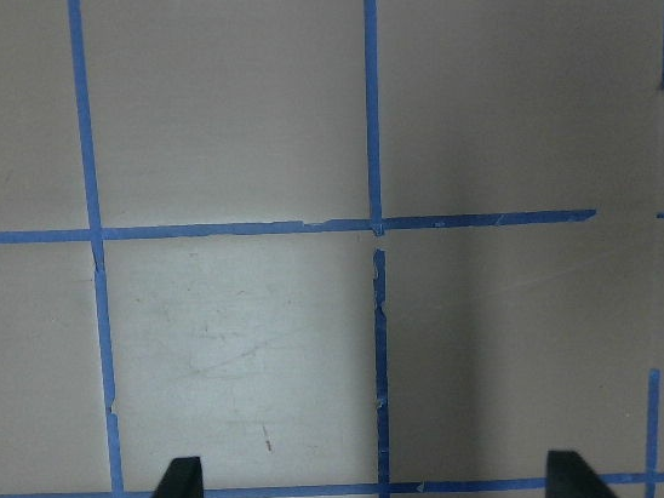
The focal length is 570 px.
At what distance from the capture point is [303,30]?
0.457 metres

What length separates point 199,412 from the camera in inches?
19.84

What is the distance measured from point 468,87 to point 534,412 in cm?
28.8

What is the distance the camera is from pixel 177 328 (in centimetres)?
49.4

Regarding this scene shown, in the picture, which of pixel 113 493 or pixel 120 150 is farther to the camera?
pixel 113 493

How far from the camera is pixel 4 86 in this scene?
0.464m

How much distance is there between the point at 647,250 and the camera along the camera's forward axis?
482 mm

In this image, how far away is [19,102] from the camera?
46.6cm

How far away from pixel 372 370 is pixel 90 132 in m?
0.312

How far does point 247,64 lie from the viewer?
461 mm

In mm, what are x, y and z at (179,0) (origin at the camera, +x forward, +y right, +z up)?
(454, -121, 197)

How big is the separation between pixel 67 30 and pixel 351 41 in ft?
0.750

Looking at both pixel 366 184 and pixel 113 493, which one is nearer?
pixel 366 184

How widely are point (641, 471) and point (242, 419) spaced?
0.364 m

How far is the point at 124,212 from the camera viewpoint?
1.573 ft

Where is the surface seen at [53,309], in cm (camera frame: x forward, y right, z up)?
(49.1, -24.1, -5.3)

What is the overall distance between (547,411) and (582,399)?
1.29 inches

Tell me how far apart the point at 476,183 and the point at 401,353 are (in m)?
0.159

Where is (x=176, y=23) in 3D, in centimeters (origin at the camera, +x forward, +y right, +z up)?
(45.7, -12.4, 18.0)

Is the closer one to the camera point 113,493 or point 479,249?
point 479,249

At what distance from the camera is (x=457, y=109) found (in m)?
0.466
